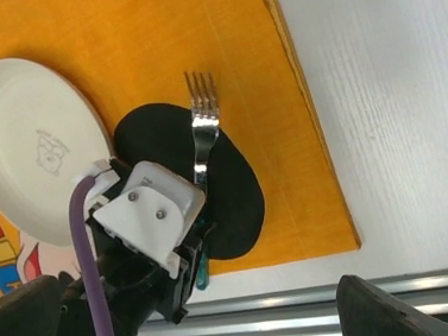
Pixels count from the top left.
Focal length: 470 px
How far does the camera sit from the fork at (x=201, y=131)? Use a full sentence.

The fork at (x=201, y=131) has a depth from the camera of 0.393 m.

